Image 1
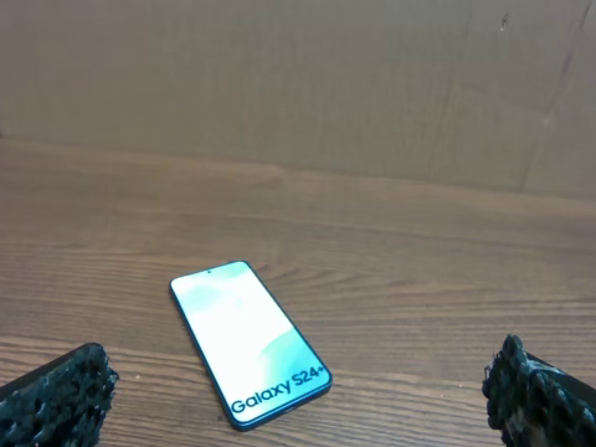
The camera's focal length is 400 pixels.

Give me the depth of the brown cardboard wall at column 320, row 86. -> 568 millimeters
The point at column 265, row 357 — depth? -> 294 millimeters
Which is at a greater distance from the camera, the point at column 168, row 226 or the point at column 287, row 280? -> the point at column 168, row 226
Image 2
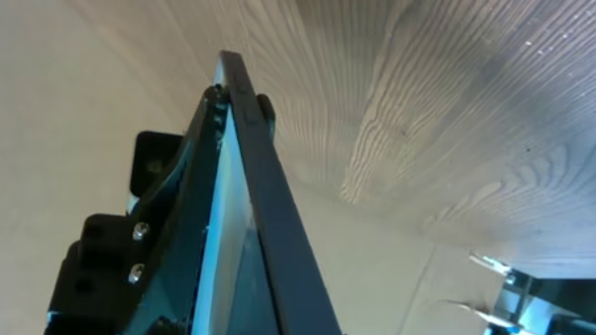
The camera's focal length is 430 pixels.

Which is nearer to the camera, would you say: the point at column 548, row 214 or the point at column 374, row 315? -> the point at column 548, row 214
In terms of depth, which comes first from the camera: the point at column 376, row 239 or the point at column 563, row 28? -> the point at column 563, row 28
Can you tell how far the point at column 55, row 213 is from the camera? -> 630 millimeters
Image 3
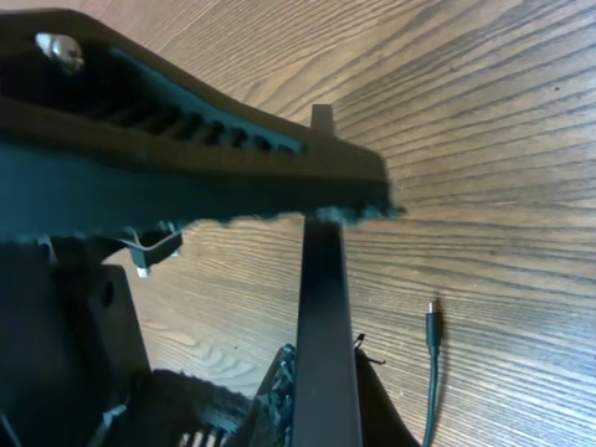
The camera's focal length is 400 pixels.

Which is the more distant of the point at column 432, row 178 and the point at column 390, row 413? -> the point at column 432, row 178
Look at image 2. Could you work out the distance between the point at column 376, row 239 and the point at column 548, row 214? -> 451 millimeters
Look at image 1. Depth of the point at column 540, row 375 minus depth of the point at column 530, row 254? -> -378 millimeters
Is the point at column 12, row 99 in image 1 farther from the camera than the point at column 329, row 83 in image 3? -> yep
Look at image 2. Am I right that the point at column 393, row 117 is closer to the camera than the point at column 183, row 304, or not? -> nope
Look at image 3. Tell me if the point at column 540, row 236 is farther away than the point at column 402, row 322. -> nope
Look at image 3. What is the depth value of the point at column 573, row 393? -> 195 millimeters
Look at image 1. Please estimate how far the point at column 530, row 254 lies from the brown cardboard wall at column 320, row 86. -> 348 millimeters
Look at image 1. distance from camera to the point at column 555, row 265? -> 441 millimeters
